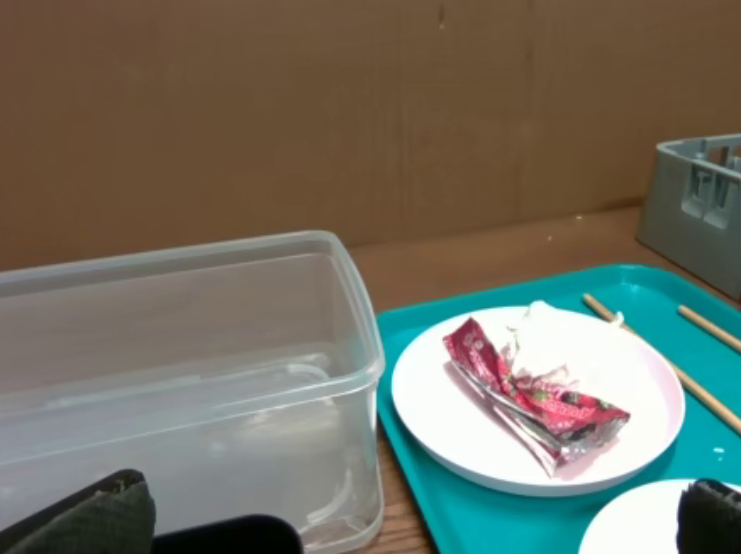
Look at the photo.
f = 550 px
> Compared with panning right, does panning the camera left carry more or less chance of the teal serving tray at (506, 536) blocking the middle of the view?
less
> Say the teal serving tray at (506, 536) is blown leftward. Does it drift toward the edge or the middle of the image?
the middle
